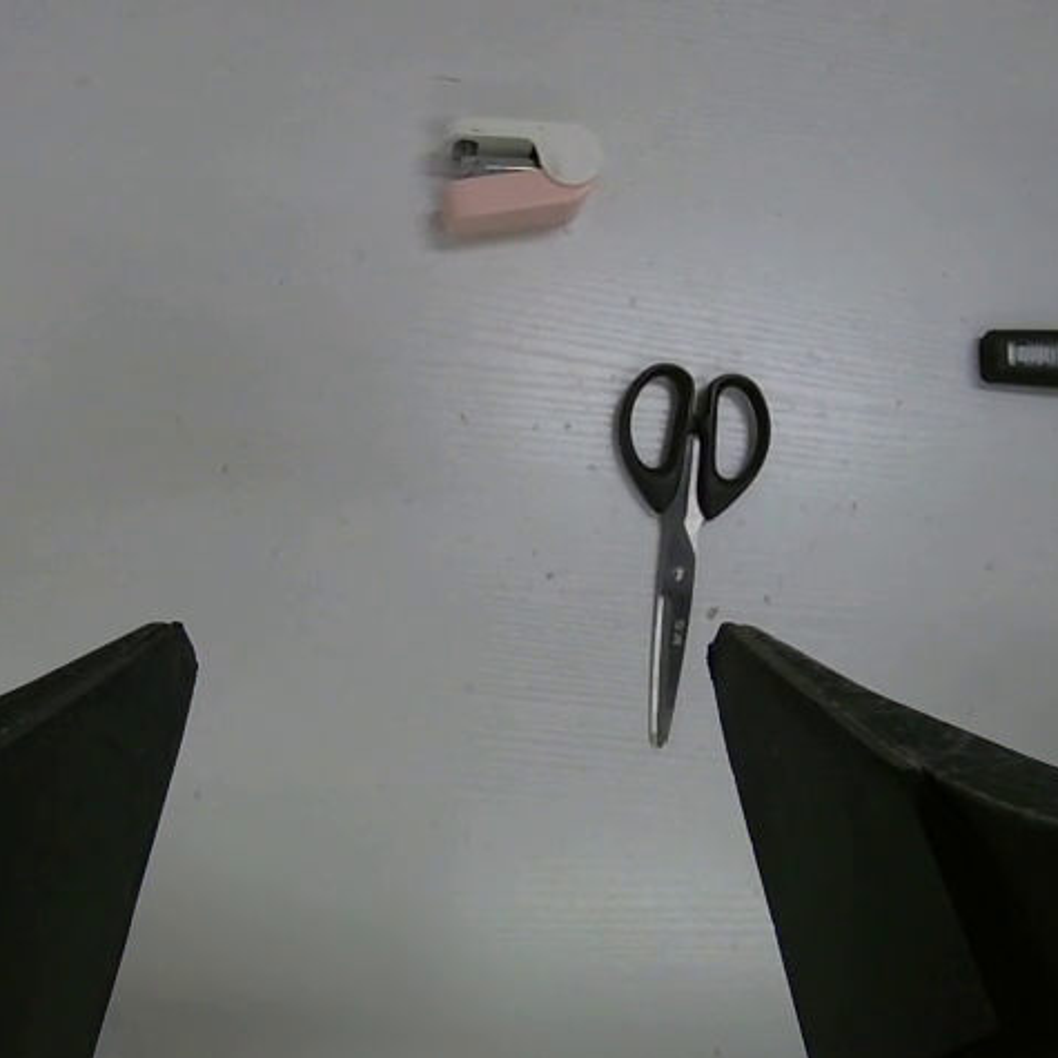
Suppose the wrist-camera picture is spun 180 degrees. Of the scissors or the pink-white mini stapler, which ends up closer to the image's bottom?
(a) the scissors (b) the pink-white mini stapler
b
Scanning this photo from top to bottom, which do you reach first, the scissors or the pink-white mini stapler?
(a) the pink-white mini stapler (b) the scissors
a
